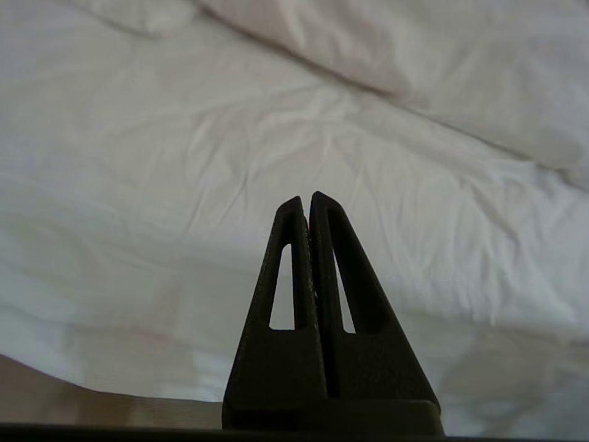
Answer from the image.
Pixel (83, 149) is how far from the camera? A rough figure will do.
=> I'd say 36 cm.
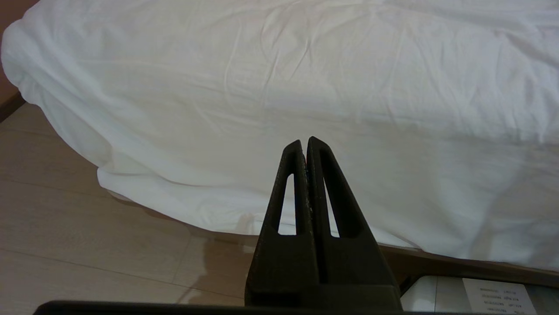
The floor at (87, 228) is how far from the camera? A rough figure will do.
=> I'd say 80 cm.
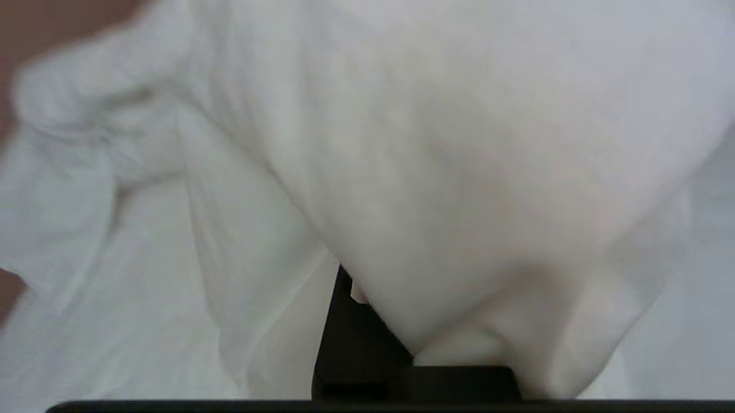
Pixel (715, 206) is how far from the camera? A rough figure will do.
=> I'd say 27 cm.
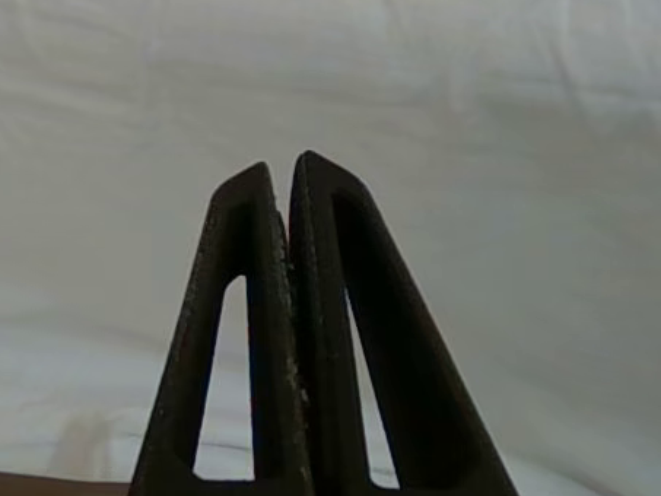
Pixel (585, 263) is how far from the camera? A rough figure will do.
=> I'd say 38 cm.
